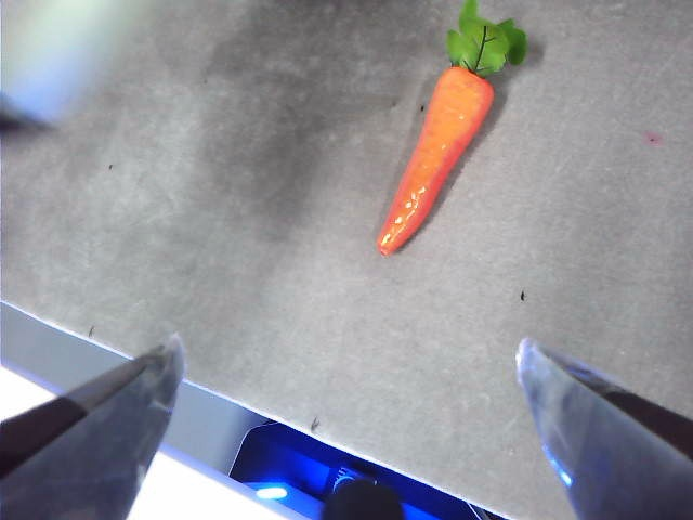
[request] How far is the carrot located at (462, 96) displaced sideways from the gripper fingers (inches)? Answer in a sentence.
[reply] Compared with the fingertips, the carrot located at (462, 96) sits off to the side by 2.9 inches to the right.
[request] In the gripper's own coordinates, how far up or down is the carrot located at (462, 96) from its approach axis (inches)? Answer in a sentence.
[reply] The gripper's vertical error to the carrot located at (462, 96), expressed in its own frame, is 2.1 inches up.
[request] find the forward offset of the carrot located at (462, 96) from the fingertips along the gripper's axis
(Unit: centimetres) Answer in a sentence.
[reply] Depth-wise, along the approach, the carrot located at (462, 96) lies in front of the fingers by 23.6 centimetres.
